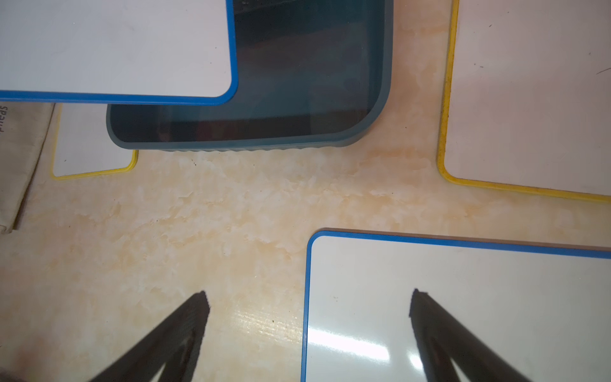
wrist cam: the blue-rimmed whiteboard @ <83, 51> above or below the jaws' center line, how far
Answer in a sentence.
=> Shift 4.0 inches up to line up.
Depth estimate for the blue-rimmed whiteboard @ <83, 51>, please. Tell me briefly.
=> Roughly 5.8 inches.
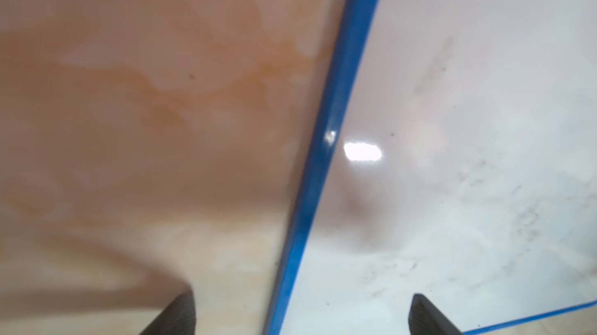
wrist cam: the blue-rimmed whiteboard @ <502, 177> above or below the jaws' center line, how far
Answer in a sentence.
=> Shift 1.2 inches up to line up.
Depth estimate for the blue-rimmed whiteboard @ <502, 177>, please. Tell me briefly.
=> Roughly 4.3 inches.
